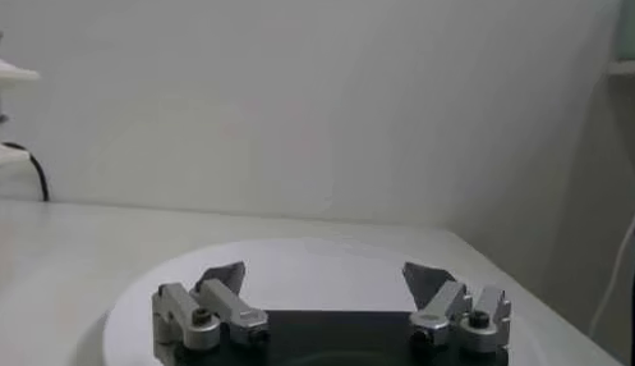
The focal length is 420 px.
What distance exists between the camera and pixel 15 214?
0.567 m

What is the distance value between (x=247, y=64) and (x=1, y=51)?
0.351 meters

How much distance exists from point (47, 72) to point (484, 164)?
0.677 meters

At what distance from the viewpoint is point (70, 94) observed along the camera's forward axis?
595 millimetres

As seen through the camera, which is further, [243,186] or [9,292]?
[243,186]

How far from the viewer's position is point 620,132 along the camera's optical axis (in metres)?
0.685

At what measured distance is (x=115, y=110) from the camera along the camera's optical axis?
60.5cm

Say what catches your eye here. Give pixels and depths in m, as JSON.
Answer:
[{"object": "white plate", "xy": [314, 261], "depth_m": 0.469}]

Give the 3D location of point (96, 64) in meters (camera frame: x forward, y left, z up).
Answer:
(0.590, 0.321, 0.171)

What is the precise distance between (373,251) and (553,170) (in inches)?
15.24

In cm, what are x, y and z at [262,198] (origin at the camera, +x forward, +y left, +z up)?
(65.6, 8.7, -2.5)

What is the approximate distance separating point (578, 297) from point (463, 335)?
73.5 centimetres

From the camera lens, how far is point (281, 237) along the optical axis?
58.2 cm

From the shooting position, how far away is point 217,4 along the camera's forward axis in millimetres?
586

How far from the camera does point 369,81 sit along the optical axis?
0.630m

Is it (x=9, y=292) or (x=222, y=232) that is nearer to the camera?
(x=9, y=292)

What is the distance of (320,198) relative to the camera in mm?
665

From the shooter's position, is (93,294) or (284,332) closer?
(284,332)
